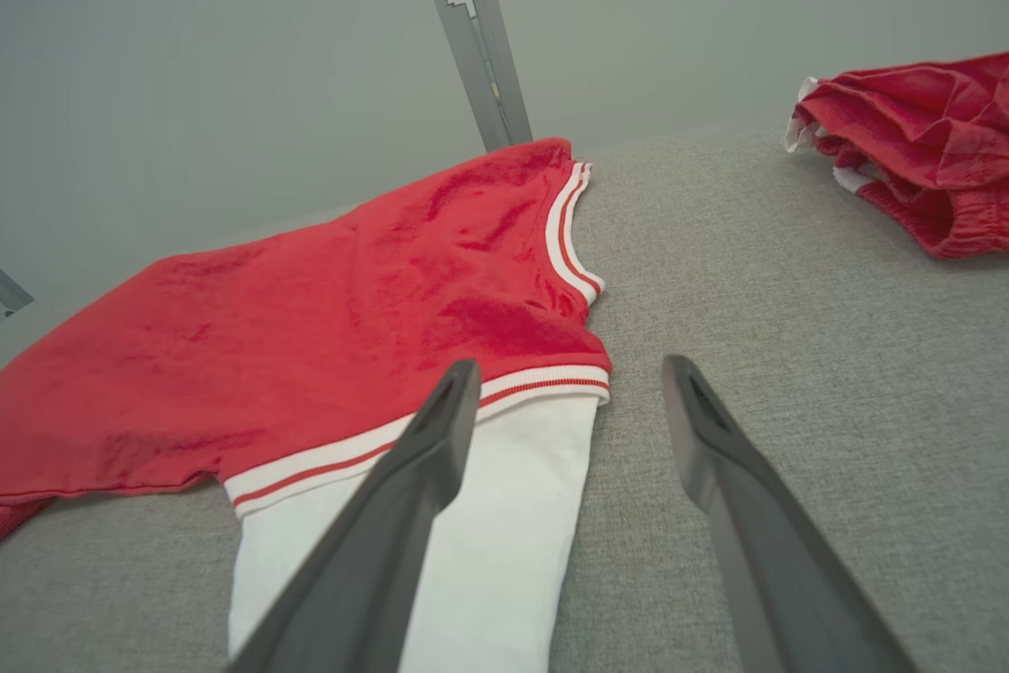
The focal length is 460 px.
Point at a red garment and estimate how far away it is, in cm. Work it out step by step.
Position in the image: (1004, 162)
Endpoints: (971, 60), (971, 255)
Size in pixels = 255 - 60 = 195 px
Physical size ≈ 7.8 cm
Distance from the camera = focal length × physical size / size in pixels = 460 × 7.8 / 195 = 18.4 cm
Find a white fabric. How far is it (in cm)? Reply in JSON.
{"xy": [481, 624], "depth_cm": 14.2}
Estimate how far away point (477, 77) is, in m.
0.64
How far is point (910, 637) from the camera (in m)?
0.12
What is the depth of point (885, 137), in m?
0.21
